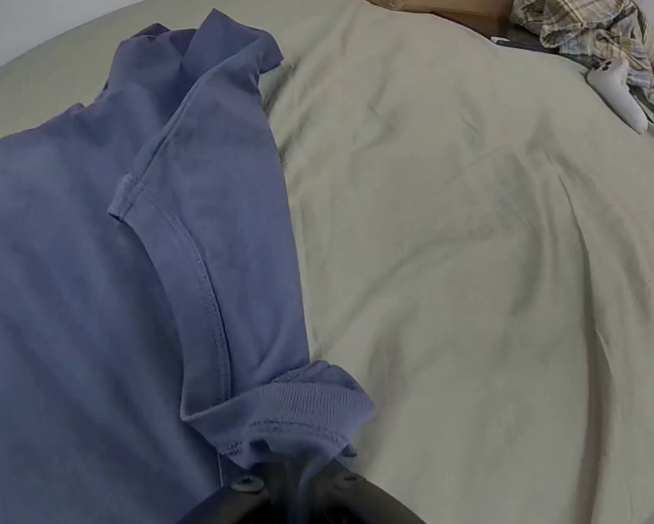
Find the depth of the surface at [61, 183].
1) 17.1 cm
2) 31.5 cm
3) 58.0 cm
1) 17.1 cm
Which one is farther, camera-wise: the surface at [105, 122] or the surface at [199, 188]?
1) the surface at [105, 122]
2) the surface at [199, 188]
1) the surface at [105, 122]
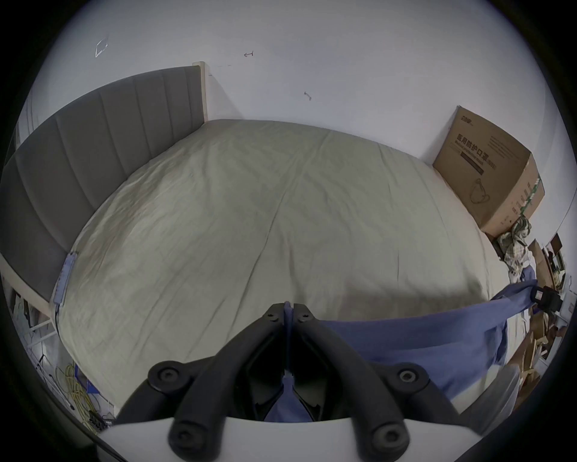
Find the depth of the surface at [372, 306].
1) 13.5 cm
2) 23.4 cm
2) 23.4 cm
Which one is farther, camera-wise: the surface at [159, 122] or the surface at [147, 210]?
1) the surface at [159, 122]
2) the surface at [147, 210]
1) the surface at [159, 122]
